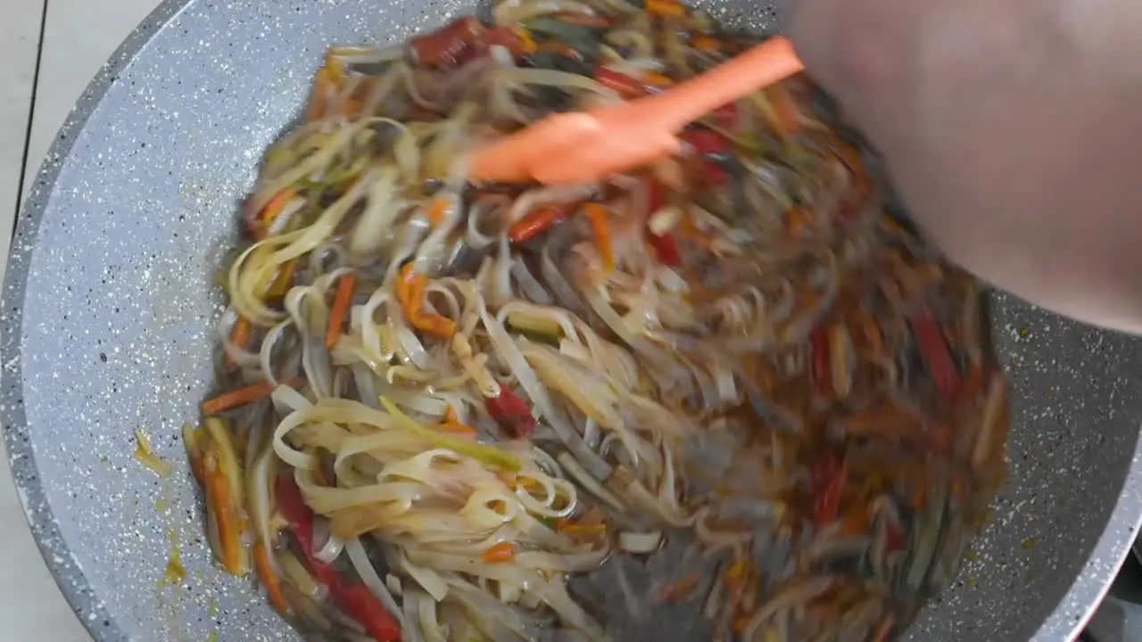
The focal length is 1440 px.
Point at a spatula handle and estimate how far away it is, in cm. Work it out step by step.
Location: (722, 84)
Endpoints: (642, 116), (795, 53)
Size in the image = √((795 - 642)² + (116 - 53)²) = 165 px
True size ≈ 4.6 cm
Depth = focal length · true size / size in the image = 1440 · 4.6 / 165 = 40.1 cm
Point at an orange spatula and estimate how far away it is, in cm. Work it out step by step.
Location: (628, 126)
Endpoints: (473, 178), (798, 60)
Size in the image = √((798 - 473)² + (178 - 60)²) = 346 px
True size ≈ 9.8 cm
Depth = focal length · true size / size in the image = 1440 · 9.8 / 346 = 40.8 cm
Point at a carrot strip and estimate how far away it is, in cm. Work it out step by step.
Location: (223, 514)
Endpoints: (209, 449), (235, 573)
Size in the image = √((235 - 209)² + (573 - 449)²) = 127 px
True size ≈ 3.5 cm
Depth = focal length · true size / size in the image = 1440 · 3.5 / 127 = 39.7 cm
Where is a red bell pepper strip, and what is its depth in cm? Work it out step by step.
Location: (328, 575)
Endpoints: (277, 475), (386, 641)
Size in the image = √((386 - 277)² + (641 - 475)²) = 199 px
True size ≈ 5.5 cm
Depth = focal length · true size / size in the image = 1440 · 5.5 / 199 = 39.8 cm
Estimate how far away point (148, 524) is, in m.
0.38
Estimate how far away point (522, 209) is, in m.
0.43
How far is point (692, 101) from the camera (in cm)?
40.6
